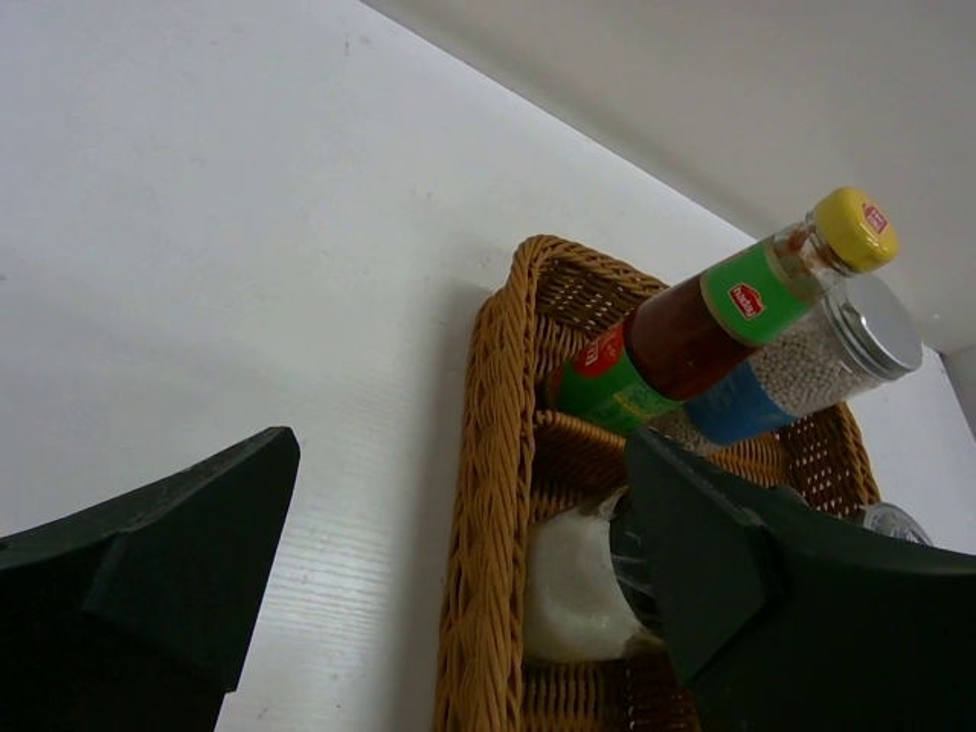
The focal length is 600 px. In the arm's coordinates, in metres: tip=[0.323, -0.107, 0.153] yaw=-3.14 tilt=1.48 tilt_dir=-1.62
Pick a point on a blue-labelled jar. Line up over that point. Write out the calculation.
Blue-labelled jar: pixel (763, 389)
Going straight down, the gripper lands at: (295, 570)
Gap right in the image ≈ 0.202 m
Gap up in the image ≈ 0.099 m
Image right, in the arm's axes = (cos(yaw), sin(yaw)) = (cos(-3.14), sin(-3.14)) = (-1.000, -0.002)
Image up, in the arm's axes = (-sin(yaw), cos(yaw)) = (0.002, -1.000)
Move = gap right · image right + gap up · image up = 0.202 · (-1.000, -0.002) + 0.099 · (0.002, -1.000) = (-0.202, -0.099) m
Goal = tip + move = (0.323, -0.107) + (-0.202, -0.099) = (0.121, -0.206) m
Length of the move = √((-0.202)² + (-0.099)²) = 0.225 m
Already lined up (within 0.02 m)? 0.225 ≥ 0.02, so no
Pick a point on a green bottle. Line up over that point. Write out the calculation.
Green bottle: pixel (671, 336)
Going straight down, the gripper lands at: (295, 570)
Gap right in the image ≈ 0.120 m
Gap up in the image ≈ 0.094 m
Image right, in the arm's axes = (cos(yaw), sin(yaw)) = (cos(-3.14), sin(-3.14)) = (-1.000, -0.002)
Image up, in the arm's axes = (-sin(yaw), cos(yaw)) = (0.002, -1.000)
Move = gap right · image right + gap up · image up = 0.120 · (-1.000, -0.002) + 0.094 · (0.002, -1.000) = (-0.120, -0.094) m
Goal = tip + move = (0.323, -0.107) + (-0.120, -0.094) = (0.203, -0.201) m
Length of the move = √((-0.120)² + (-0.094)²) = 0.152 m
Already lined up (within 0.02 m)? 0.152 ≥ 0.02, so no
